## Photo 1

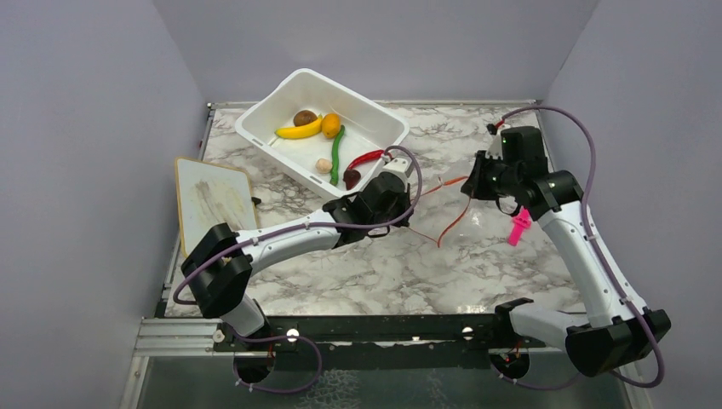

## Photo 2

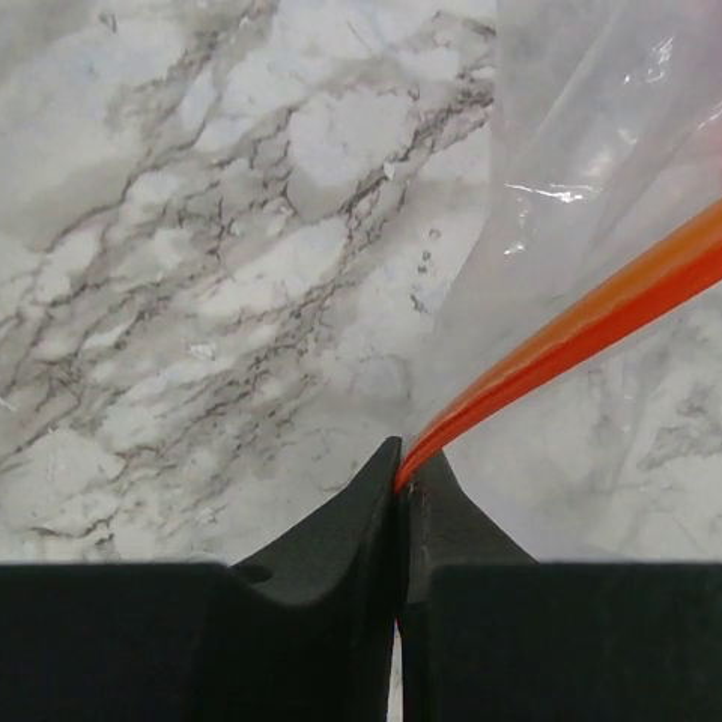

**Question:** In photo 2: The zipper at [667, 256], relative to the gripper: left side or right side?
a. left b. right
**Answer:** b

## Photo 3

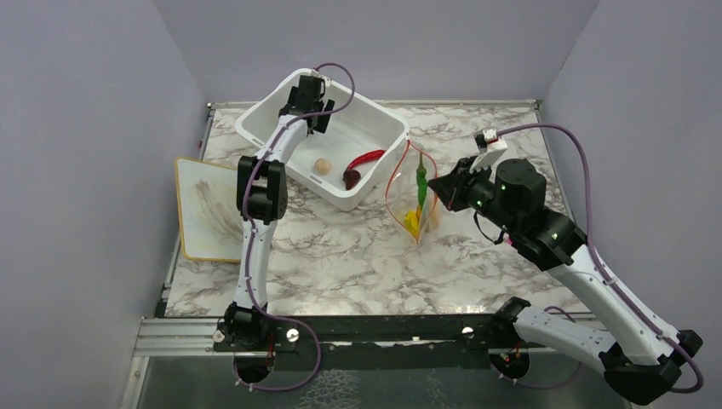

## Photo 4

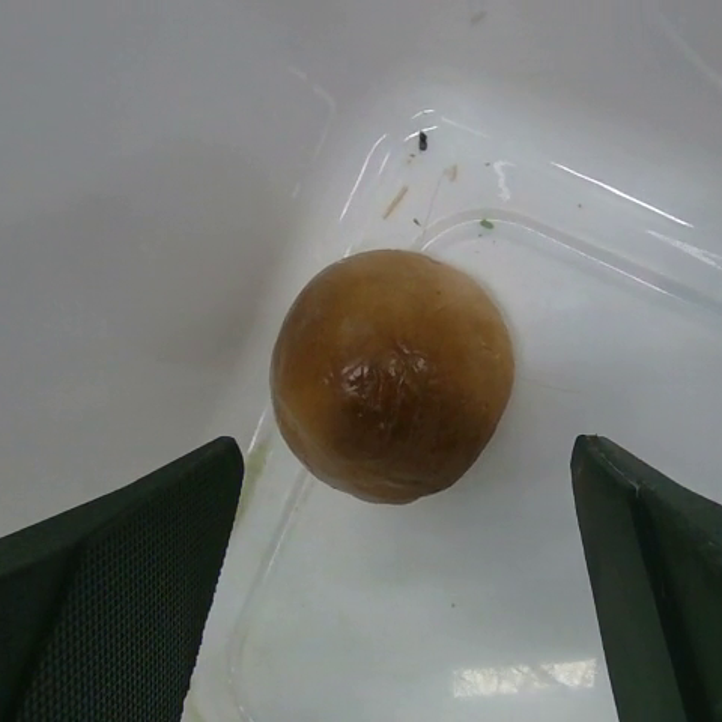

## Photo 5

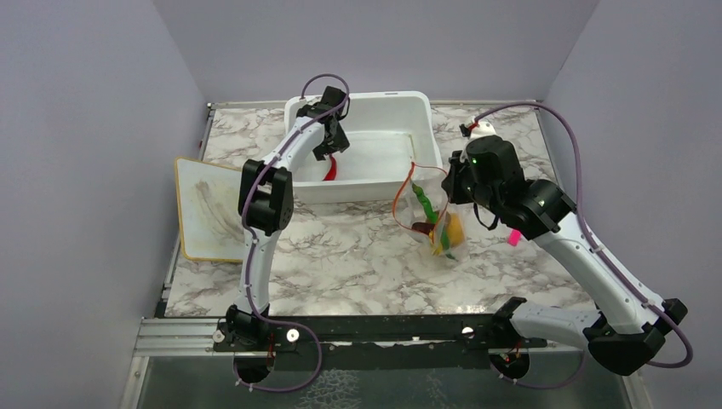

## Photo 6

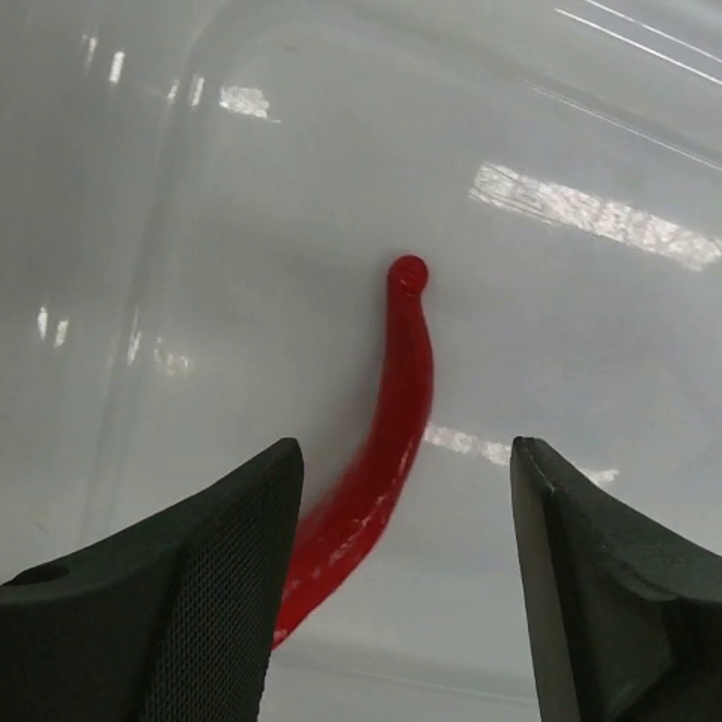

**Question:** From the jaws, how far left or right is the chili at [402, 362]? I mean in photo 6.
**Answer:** Left: 0.002 m

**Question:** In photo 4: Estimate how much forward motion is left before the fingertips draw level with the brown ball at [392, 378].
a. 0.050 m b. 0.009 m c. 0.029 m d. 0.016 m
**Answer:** c

